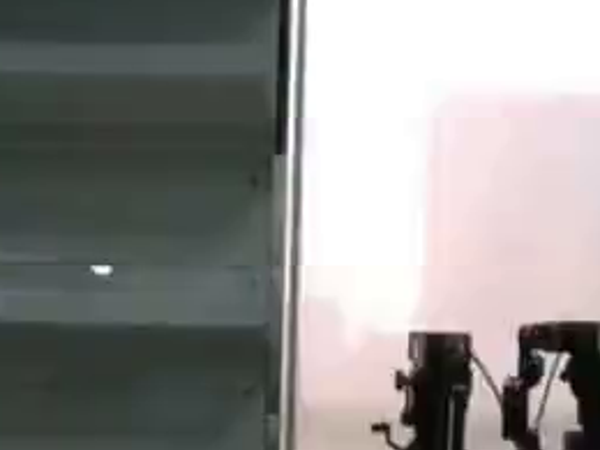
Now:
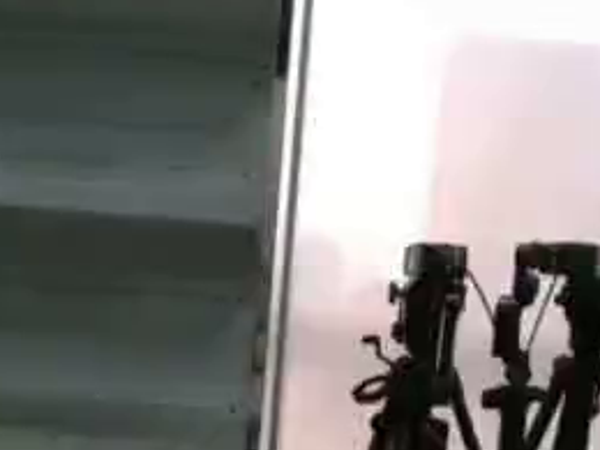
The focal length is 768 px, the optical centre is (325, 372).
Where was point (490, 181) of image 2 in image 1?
[486, 258]
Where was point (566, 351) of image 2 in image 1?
[575, 426]
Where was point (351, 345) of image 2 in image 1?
[362, 433]
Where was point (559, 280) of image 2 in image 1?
[563, 357]
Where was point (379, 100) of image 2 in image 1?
[372, 187]
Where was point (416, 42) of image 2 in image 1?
[405, 130]
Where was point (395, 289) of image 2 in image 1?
[401, 377]
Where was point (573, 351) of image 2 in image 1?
[582, 426]
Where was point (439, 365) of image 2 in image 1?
out of view
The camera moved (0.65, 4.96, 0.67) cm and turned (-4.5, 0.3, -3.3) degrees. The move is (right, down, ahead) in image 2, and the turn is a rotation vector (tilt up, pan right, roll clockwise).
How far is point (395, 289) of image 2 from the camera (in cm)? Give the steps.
In image 1: (401, 377)
Lens distortion: small
With the camera's turn undone = (401, 377) rotated by (4.5, -0.3, 3.3) degrees = (398, 321)
Disparity in y = 321 - 289 = 32 px
Pixels from centre = 321 - 372 = -51 px
Depth = (focal length * move down - pixels from centre * move ahead) / disparity = (768 * 4.96 - (-51) * 0.67) / 32 = (3809.28 - (-34.17)) / 32 = 3843.45 / 32 = 120.1 cm
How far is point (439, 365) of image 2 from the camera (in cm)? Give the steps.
In image 1: out of view, so can't triangulate
Depth by eye: about 102.8 cm
